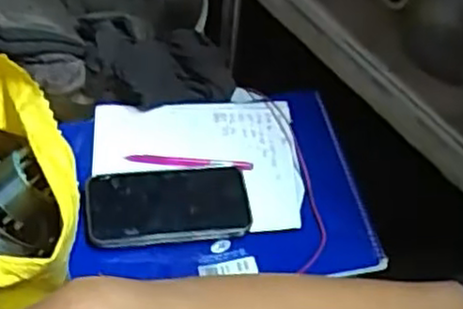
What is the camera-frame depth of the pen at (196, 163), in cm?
74.3
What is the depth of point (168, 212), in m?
0.711
